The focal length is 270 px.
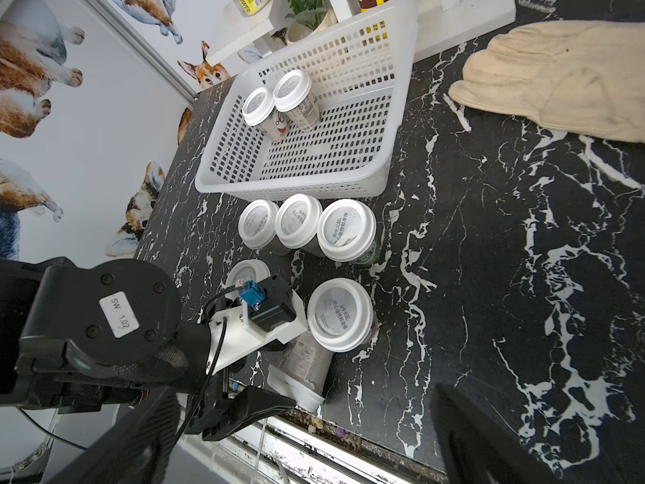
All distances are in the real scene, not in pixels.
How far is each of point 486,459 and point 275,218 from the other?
1.104ft

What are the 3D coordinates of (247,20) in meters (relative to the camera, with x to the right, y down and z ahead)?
(-0.131, -0.354, 0.461)

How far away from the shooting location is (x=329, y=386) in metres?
0.335

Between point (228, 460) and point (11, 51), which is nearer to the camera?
point (228, 460)

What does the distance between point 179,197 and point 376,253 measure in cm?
55.4

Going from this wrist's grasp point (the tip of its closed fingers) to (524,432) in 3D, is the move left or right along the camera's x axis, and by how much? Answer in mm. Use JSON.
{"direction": "right", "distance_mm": 181}

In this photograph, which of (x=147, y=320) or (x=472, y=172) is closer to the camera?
(x=147, y=320)

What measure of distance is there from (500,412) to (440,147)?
0.294 metres

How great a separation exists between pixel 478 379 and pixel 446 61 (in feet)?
1.358

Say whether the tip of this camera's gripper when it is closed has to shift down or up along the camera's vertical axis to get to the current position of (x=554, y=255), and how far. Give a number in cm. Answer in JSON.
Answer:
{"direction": "up", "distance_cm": 3.9}

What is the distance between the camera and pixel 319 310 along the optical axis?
0.297 metres

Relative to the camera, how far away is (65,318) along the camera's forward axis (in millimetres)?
142

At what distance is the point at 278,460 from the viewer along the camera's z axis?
1.082 ft

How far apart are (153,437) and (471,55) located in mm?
501

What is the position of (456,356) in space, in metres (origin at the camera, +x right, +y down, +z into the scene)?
(0.136, 0.111, 0.289)

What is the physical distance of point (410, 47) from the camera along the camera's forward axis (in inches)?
12.92

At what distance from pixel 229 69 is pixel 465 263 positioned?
33.23 inches

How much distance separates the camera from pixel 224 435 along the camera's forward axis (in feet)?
0.787

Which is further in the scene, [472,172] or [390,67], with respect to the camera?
[390,67]

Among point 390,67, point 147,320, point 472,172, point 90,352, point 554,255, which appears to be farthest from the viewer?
point 390,67

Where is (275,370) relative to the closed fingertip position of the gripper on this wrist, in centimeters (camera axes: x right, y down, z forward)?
(-5.1, 8.9, 21.9)

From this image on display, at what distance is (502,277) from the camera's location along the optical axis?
0.297 m

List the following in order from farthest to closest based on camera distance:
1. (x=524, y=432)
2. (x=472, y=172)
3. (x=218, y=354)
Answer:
(x=472, y=172) > (x=524, y=432) > (x=218, y=354)

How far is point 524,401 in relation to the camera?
25.4 centimetres

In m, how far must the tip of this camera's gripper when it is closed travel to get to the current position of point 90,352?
0.133

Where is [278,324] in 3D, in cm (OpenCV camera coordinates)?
(-4.1, 7.1, 24.4)

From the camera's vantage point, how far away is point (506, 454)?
0.069 metres
